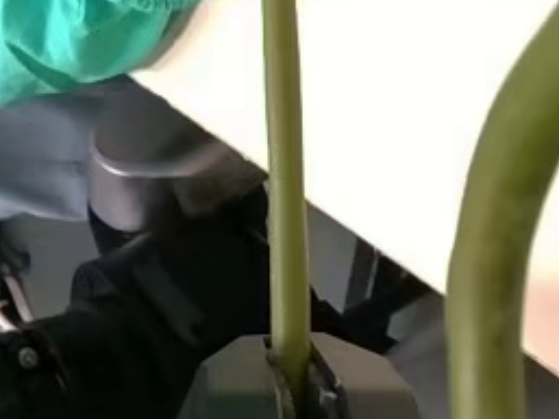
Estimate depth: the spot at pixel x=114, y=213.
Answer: approximately 18.0 in
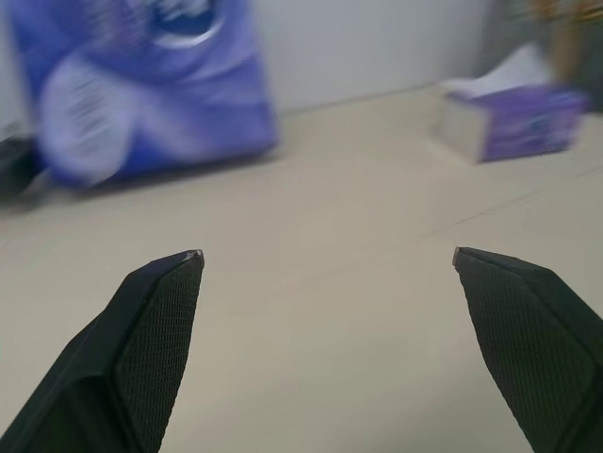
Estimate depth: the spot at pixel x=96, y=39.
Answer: approximately 14.5 in
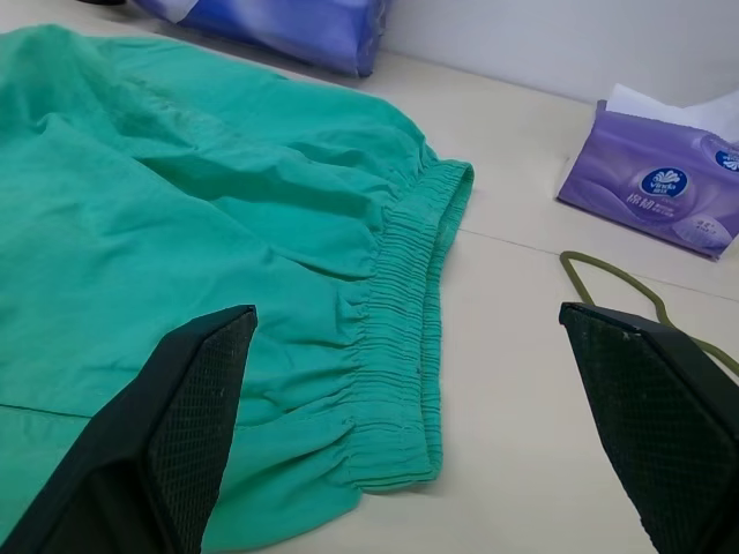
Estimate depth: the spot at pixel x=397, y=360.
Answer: approximately 7.4 in
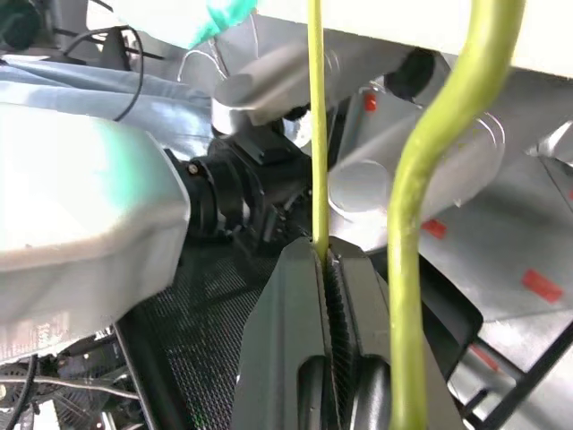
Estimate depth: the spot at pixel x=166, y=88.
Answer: approximately 40.4 in
